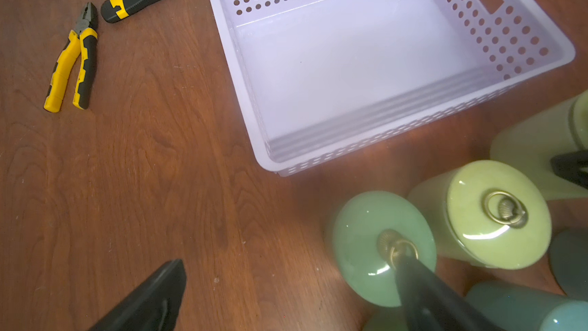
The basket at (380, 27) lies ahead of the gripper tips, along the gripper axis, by 31.8 cm.
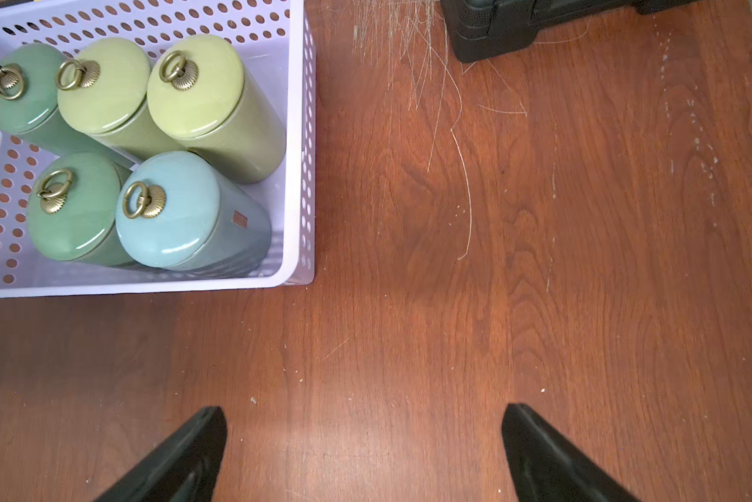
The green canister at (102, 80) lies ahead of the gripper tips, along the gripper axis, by 18.7 cm.
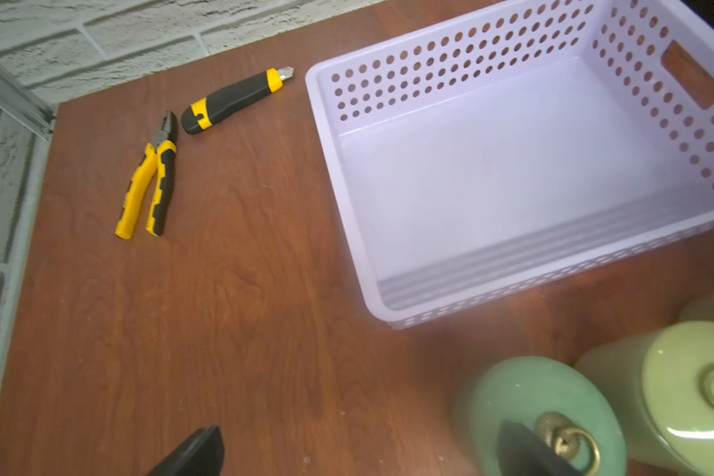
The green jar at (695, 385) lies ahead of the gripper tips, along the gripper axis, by 5.2 cm.
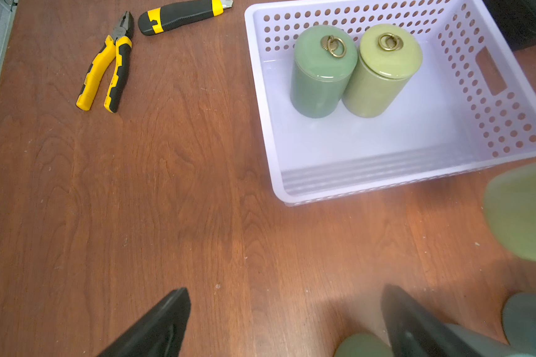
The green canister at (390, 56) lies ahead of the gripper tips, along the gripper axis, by 22.4 cm.
